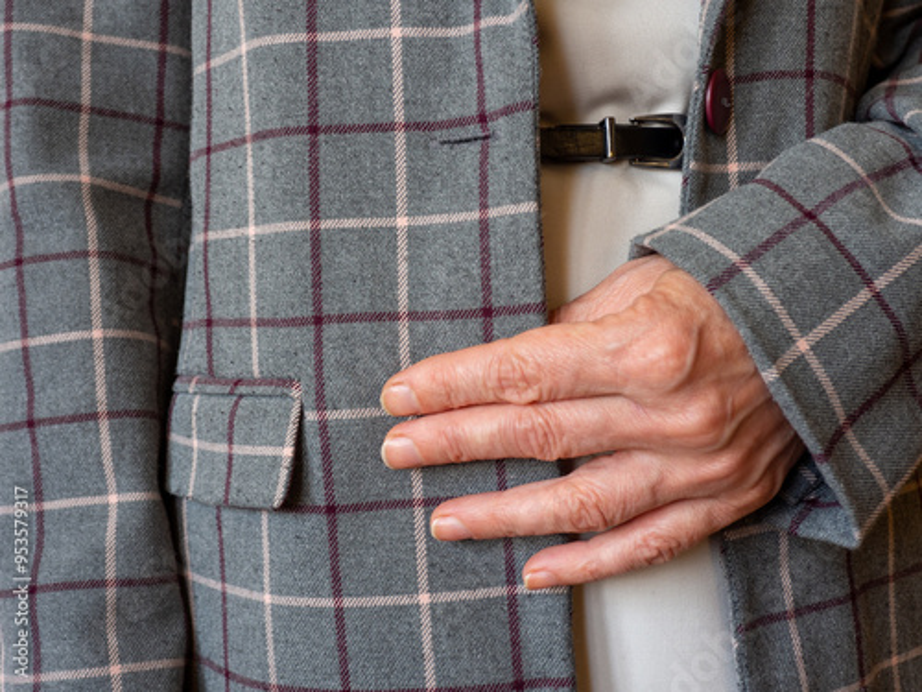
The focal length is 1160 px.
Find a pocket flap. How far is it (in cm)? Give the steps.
Pixel: (233, 441)
Edges: (166, 484), (299, 397)
Size in pixels = sqrt((299 - 166)^2 + (484 - 397)^2) = 159 px
Real size: about 5.6 cm
Depth = focal length * real size / size in pixels = 1160 * 5.6 / 159 = 40.9 cm
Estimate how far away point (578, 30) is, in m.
0.41
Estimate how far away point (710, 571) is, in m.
0.42
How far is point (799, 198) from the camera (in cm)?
39.2
